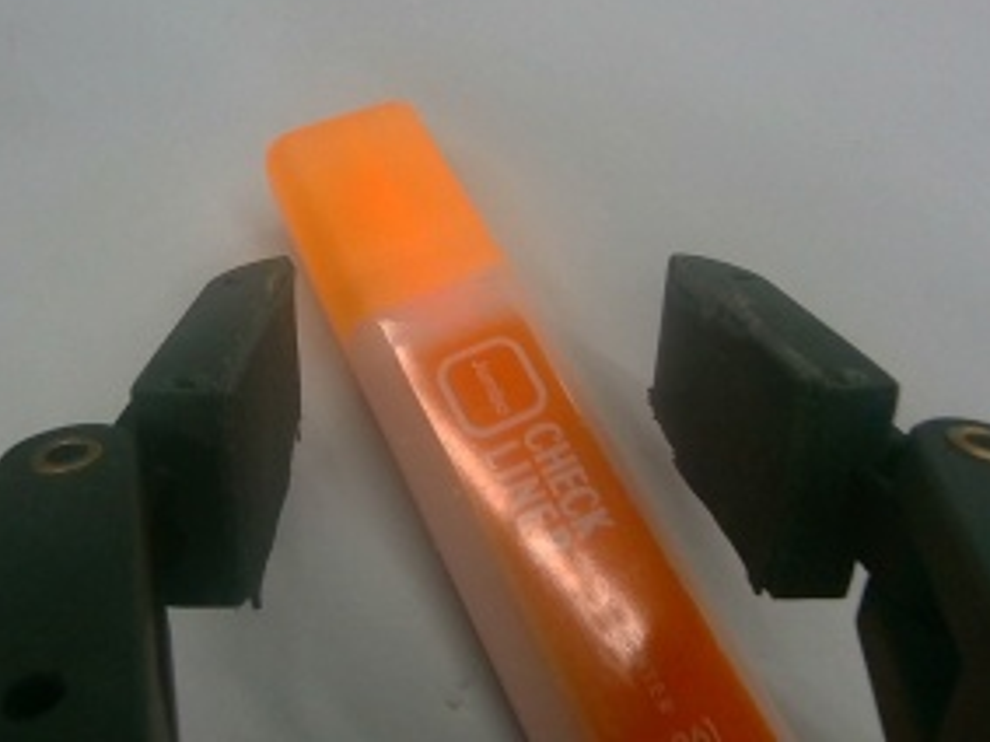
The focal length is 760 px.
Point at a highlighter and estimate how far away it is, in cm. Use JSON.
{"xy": [613, 666], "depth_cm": 8.1}
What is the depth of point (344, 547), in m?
0.104
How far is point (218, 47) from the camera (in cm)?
15.6
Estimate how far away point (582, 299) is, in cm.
12.4
